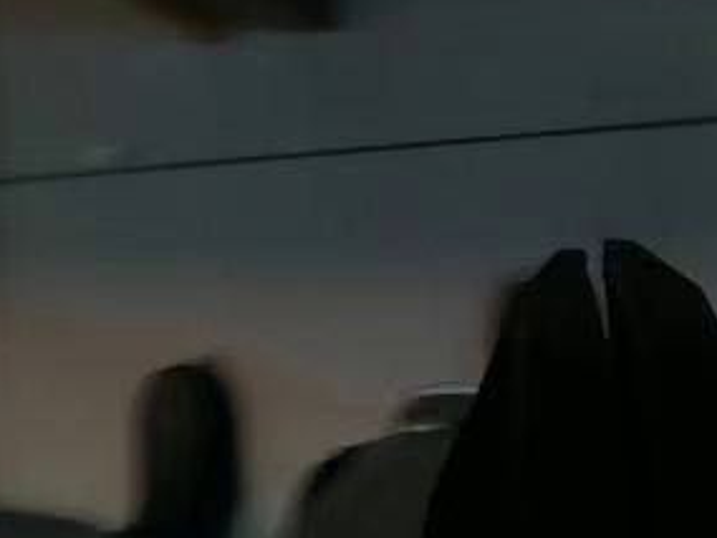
> The spot at pixel (183,506) is how far from the camera?
65.7 cm
> I want the one farther from the camera, the spot at pixel (629,271) or the spot at pixel (177,493).
the spot at pixel (177,493)
> How far off is the spot at pixel (657,342) from the spot at pixel (629,271)?
1.0 cm
